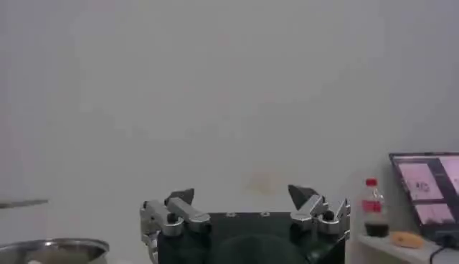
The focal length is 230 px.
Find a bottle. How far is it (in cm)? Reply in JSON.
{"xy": [375, 211], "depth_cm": 70.8}
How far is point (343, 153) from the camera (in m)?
0.811
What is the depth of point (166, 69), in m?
0.728
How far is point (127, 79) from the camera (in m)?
0.704
